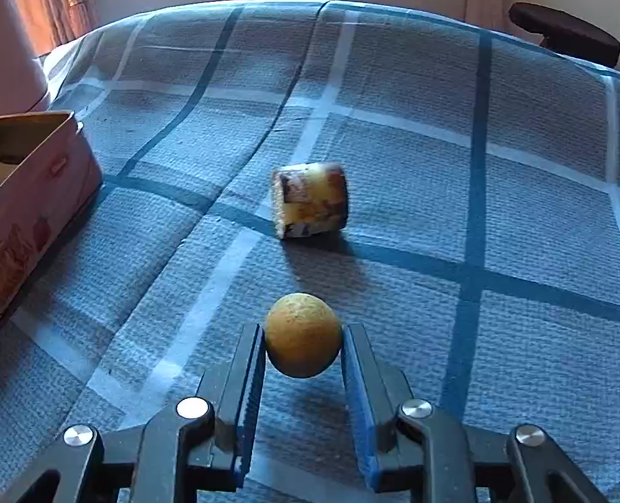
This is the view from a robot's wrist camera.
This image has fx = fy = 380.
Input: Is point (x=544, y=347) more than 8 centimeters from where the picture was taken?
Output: Yes.
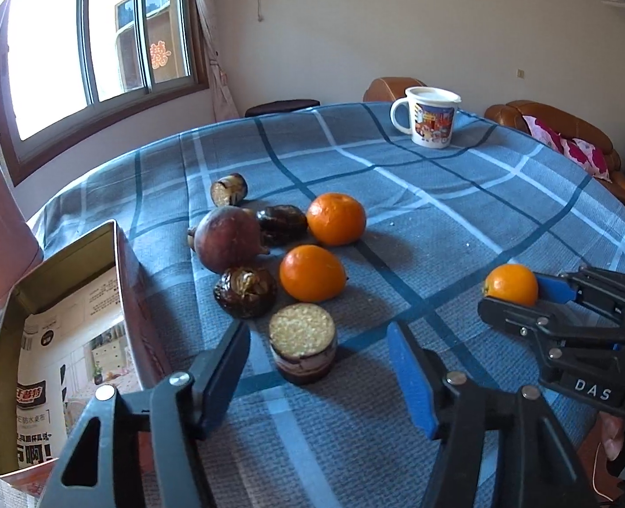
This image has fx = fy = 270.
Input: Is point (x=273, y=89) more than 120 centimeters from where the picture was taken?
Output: Yes.
